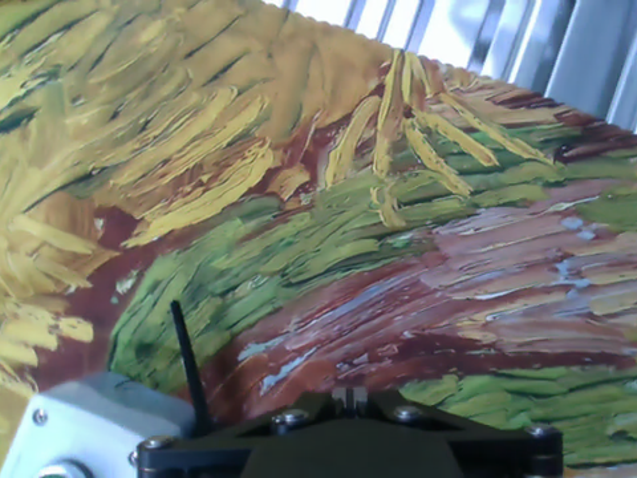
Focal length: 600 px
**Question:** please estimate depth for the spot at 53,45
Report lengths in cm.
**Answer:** 38.4

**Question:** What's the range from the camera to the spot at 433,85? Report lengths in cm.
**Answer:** 35.6

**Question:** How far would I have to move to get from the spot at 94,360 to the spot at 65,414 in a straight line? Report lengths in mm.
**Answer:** 75

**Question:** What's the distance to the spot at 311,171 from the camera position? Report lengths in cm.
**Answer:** 36.4

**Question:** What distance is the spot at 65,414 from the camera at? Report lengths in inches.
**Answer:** 11.9

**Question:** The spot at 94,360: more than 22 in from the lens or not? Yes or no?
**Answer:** no

